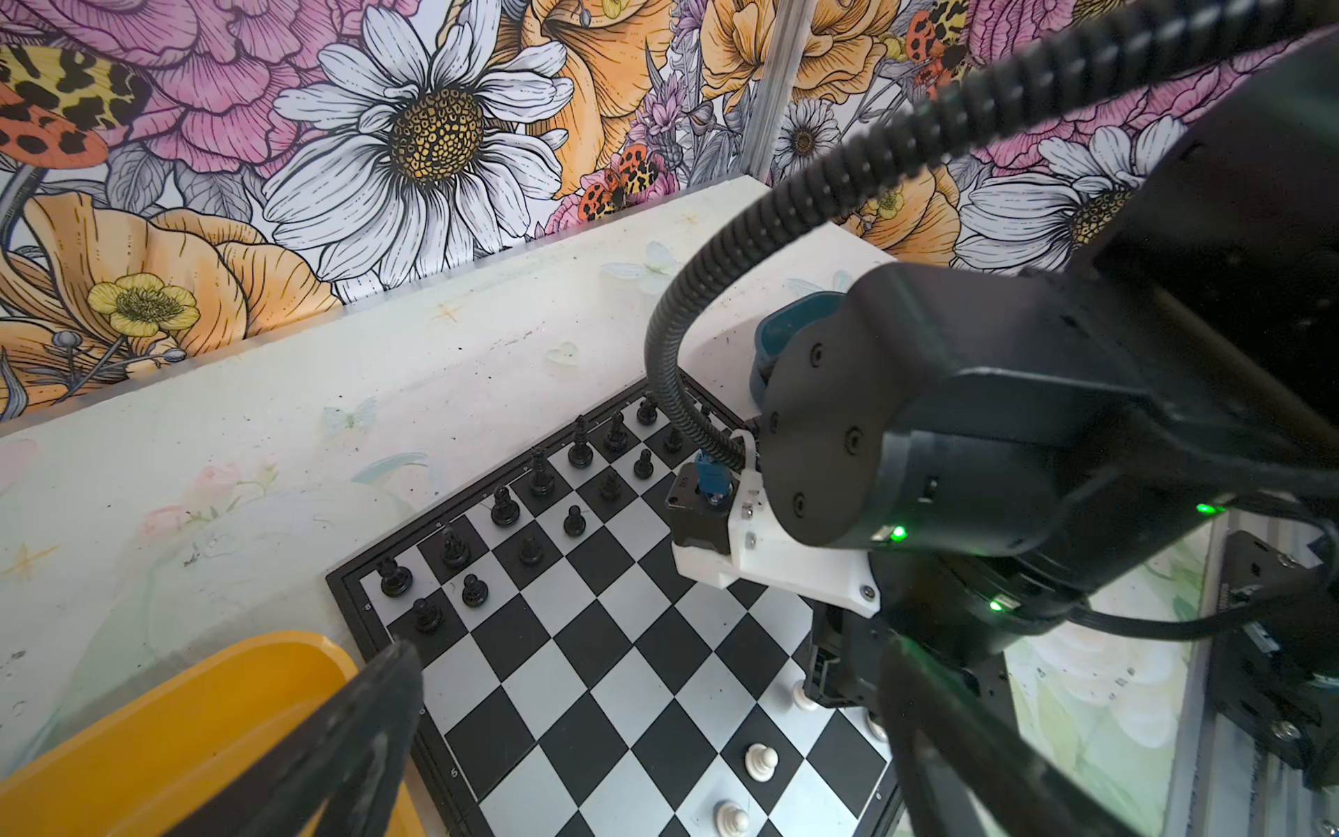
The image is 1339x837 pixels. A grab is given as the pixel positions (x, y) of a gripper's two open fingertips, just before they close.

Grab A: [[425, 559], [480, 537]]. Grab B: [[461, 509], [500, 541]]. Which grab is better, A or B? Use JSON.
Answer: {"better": "A", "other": "misses"}

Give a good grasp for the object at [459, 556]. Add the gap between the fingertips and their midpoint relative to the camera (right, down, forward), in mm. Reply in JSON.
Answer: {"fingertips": [[411, 575], [492, 530]], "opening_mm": 55, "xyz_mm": [-135, 94, 319]}

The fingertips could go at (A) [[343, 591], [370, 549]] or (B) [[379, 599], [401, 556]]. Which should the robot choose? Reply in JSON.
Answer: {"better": "B", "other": "misses"}

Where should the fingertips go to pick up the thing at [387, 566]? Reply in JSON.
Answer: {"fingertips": [[375, 606], [405, 550]]}

